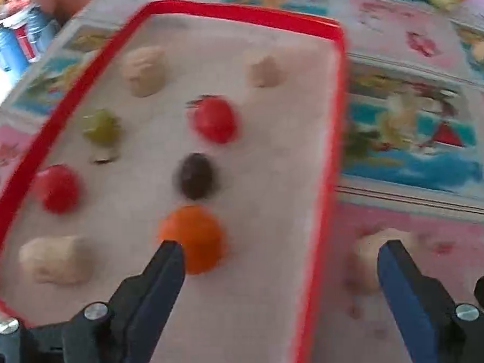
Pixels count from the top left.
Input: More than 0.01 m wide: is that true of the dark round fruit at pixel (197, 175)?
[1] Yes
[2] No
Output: 1
